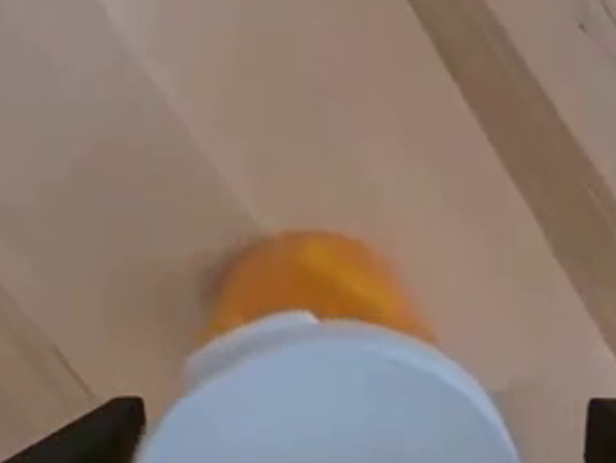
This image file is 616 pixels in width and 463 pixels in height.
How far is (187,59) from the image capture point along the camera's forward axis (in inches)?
5.25

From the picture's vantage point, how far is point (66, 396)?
14.6cm

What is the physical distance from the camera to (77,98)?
0.134 meters

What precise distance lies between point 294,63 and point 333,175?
0.021 meters

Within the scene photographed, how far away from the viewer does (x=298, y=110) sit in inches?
5.34

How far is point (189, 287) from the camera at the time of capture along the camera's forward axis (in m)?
0.142

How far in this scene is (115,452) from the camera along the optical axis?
8.9cm

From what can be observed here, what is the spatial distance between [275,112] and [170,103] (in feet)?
0.061

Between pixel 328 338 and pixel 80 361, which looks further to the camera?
pixel 80 361

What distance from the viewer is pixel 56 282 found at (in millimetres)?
141

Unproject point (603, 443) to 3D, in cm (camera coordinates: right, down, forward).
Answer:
(4.0, 2.8, 9.9)

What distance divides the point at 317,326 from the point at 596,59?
85 mm

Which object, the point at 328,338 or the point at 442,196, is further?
the point at 442,196

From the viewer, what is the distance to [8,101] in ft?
0.440

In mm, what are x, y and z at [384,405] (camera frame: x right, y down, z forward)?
(8, 18, 77)

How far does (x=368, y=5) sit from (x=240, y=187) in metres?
0.038

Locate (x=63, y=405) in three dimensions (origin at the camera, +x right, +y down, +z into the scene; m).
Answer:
(-0.048, 0.035, 0.147)

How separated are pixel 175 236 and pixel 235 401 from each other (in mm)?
68

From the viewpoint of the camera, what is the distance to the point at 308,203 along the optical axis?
139 millimetres
